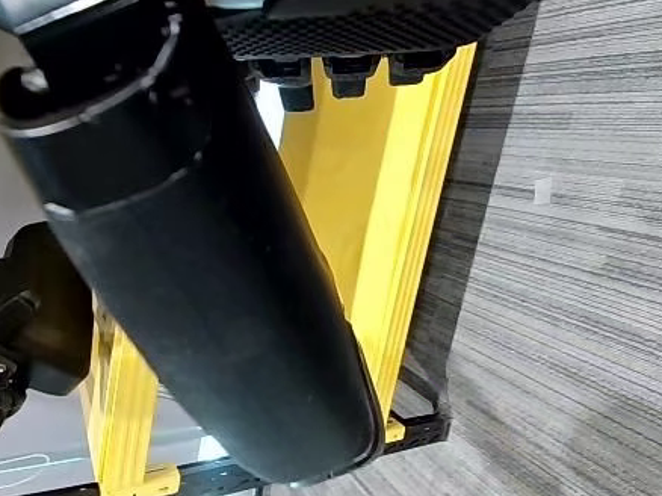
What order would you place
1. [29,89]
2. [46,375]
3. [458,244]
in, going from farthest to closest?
[458,244], [46,375], [29,89]

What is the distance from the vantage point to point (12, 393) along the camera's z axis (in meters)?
0.424

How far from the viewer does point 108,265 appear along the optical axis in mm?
62

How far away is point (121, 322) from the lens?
70 mm

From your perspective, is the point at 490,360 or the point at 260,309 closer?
the point at 260,309

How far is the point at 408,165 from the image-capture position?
2.221ft

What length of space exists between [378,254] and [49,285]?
0.451m

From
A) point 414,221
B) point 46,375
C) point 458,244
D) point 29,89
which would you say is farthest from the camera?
point 458,244

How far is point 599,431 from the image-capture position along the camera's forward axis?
0.667 meters

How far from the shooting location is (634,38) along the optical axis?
644mm

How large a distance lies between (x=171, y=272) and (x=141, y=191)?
0.013 metres

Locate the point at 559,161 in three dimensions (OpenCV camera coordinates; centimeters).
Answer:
(35.3, -13.7, 72.2)

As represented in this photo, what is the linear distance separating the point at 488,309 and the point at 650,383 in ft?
0.799

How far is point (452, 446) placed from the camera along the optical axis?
2.813 feet

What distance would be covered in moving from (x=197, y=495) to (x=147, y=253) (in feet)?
2.278

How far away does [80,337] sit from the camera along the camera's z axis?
50.5cm

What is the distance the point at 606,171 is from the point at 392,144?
0.995ft

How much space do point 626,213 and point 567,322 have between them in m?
0.176

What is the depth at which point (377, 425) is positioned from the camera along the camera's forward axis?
10.6cm

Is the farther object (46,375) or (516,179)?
(516,179)

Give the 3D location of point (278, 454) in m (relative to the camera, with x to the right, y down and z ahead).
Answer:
(-0.010, 0.040, 0.092)

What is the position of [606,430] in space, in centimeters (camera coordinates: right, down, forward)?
(37.4, 24.6, 66.0)
